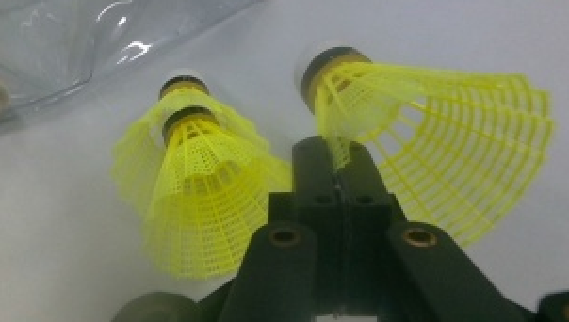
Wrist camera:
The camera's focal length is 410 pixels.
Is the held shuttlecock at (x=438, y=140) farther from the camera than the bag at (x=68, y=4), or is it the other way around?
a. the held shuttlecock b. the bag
b. the bag
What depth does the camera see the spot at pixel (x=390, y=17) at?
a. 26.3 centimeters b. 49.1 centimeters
a. 26.3 centimeters
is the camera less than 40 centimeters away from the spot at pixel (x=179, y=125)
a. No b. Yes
b. Yes
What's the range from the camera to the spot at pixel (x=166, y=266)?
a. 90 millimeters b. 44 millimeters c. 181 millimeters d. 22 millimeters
c. 181 millimeters
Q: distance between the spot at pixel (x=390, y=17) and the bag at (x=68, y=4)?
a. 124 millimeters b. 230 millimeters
b. 230 millimeters
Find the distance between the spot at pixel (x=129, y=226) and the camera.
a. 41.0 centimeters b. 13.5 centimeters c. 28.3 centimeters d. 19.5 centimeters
d. 19.5 centimeters
